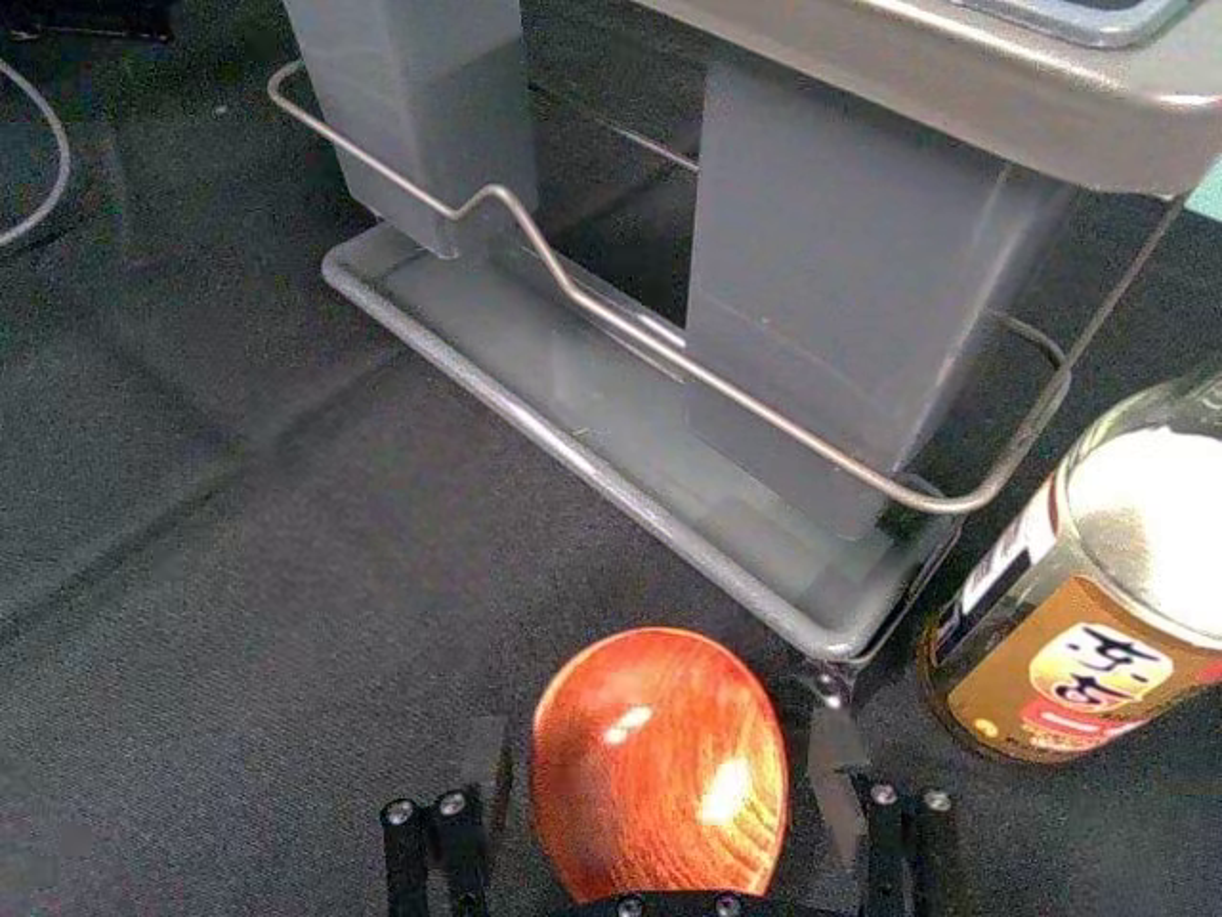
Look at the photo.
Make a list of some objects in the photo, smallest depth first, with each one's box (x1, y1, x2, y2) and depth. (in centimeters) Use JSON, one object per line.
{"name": "gray plastic container", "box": [687, 53, 1073, 537], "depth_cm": 12.9}
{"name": "glass jar", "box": [920, 359, 1222, 762], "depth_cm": 13.3}
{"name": "gray plastic container", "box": [286, 0, 537, 258], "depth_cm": 20.1}
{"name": "gray dish rack", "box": [267, 61, 1182, 665], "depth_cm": 25.8}

